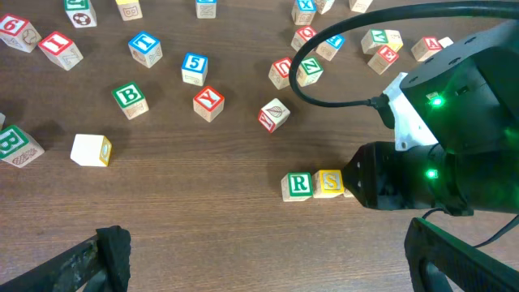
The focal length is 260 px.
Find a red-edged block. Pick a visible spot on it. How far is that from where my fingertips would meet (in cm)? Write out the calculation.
Where the fingertips would meet: at (256, 239), depth ≈ 9.5 cm
Red-edged block: at (208, 100), depth ≈ 34.5 cm
Ahead = object depth − fingertip depth = 34.5 − 9.5 = 25.0 cm
Right of the fingertips ≈ -6.7 cm
Down from the fingertips ≈ -9.3 cm
Straight-line distance = √(ahead² + right² + down²) = √(25.0² + (-6.7)² + (-9.3)²) = 27.5 cm
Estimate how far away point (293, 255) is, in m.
0.320
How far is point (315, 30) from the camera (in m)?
0.433
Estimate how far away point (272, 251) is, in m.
0.318
